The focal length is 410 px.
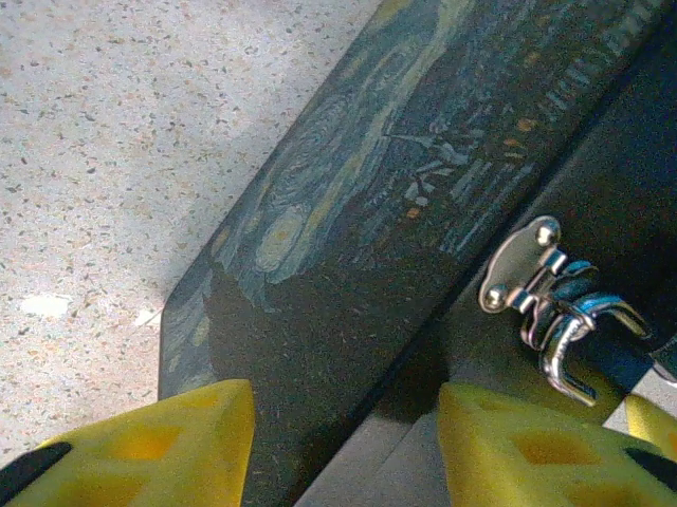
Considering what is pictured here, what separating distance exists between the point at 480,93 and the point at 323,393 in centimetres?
8.0

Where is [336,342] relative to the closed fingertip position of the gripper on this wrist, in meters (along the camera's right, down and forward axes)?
(-0.002, -0.012, 0.007)

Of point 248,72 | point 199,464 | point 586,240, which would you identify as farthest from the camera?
point 248,72

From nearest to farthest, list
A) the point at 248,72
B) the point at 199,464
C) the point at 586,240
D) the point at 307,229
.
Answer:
1. the point at 199,464
2. the point at 586,240
3. the point at 307,229
4. the point at 248,72

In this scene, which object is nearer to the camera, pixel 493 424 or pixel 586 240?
pixel 493 424

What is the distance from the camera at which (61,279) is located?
0.221 metres

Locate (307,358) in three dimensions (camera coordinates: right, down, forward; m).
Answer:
(-0.008, 0.027, 0.106)

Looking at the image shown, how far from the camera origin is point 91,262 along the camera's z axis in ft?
0.733

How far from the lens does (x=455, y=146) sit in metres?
0.097

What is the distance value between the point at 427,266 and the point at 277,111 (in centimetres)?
17.1

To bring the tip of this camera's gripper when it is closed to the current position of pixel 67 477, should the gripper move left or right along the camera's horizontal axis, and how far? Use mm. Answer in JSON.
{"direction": "left", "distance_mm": 39}

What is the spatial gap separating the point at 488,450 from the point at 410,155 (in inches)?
2.83

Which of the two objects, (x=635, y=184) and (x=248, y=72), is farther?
(x=248, y=72)

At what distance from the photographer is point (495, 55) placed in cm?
10.0

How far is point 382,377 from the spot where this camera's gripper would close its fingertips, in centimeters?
1.4

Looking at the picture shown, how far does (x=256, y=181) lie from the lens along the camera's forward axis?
0.706ft

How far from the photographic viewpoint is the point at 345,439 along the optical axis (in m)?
0.088

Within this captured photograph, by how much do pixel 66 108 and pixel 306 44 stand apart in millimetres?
124

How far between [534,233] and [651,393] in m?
0.516

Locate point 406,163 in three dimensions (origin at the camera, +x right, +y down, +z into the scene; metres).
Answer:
(0.018, -0.024, 0.109)

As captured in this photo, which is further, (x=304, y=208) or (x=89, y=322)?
(x=89, y=322)

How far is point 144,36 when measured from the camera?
19.7 cm

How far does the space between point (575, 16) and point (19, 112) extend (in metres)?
0.226

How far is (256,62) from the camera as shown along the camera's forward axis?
0.217m

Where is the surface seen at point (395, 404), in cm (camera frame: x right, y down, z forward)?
(1.2, 3.2, 8.7)

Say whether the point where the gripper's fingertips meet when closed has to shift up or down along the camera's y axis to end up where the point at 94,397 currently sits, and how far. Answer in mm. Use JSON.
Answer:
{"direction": "down", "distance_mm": 55}

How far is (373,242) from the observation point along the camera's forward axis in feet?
0.345
